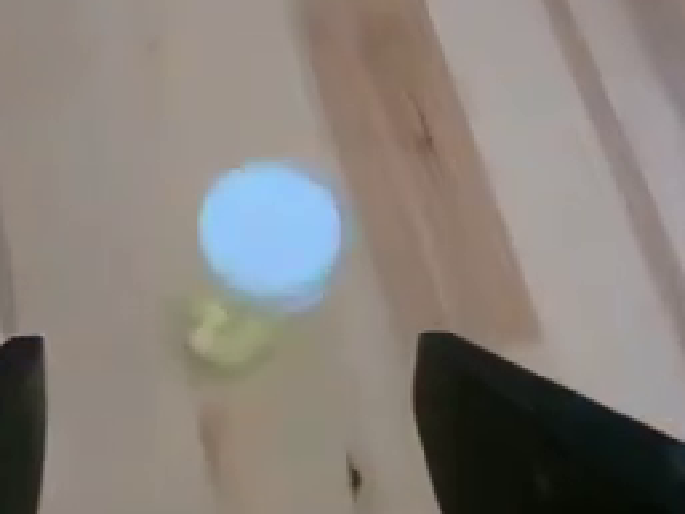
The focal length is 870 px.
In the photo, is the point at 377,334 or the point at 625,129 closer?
the point at 377,334

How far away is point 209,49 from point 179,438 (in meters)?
0.112

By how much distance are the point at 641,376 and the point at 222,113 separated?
128mm

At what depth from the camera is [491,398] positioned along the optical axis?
0.091 meters

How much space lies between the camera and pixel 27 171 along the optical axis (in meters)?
0.219

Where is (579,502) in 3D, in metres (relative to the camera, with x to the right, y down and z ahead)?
(0.019, 0.020, 0.078)

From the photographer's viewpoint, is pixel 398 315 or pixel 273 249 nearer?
pixel 273 249

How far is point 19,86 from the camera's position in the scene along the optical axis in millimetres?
228

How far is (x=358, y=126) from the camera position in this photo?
0.248 m

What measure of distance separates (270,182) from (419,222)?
0.283 ft

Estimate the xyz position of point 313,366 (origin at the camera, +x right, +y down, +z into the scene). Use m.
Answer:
(-0.008, 0.027, 0.219)

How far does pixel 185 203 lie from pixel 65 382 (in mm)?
57

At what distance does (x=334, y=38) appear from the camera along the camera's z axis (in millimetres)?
259

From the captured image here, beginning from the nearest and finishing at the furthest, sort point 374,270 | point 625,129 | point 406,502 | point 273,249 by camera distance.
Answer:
point 273,249 < point 406,502 < point 374,270 < point 625,129

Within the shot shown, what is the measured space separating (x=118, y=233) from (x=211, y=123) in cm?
4.2

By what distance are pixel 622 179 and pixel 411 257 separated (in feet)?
0.223

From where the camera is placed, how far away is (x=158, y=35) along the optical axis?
0.245 m

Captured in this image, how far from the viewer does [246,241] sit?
0.157m

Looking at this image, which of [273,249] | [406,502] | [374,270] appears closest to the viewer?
[273,249]

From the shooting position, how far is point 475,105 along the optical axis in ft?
0.854

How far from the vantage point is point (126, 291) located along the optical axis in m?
0.214

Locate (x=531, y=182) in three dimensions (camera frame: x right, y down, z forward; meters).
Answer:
(0.051, -0.021, 0.254)
